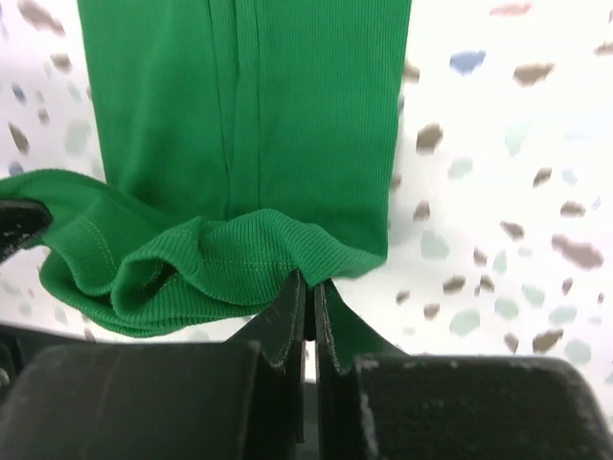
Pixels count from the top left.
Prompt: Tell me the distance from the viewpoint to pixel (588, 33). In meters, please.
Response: Pixel (588, 33) sits about 0.177 m away.

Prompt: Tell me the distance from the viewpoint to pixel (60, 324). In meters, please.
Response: Pixel (60, 324) sits about 0.311 m away.

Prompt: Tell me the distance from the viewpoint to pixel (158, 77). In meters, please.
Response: Pixel (158, 77) sits about 0.215 m away.

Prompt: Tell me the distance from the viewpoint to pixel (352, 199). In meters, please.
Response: Pixel (352, 199) sits about 0.217 m away.

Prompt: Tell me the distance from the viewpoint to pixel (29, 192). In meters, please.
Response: Pixel (29, 192) sits about 0.173 m away.

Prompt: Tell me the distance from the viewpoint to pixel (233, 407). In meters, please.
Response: Pixel (233, 407) sits about 0.032 m away.

